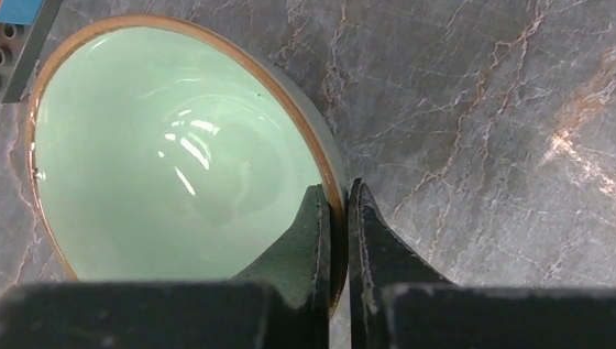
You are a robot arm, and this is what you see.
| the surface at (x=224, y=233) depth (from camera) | 7.4 inches |
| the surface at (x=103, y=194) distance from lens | 7.2 inches |
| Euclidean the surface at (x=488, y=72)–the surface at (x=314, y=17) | 2.9 inches |
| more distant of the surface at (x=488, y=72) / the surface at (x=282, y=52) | the surface at (x=282, y=52) |
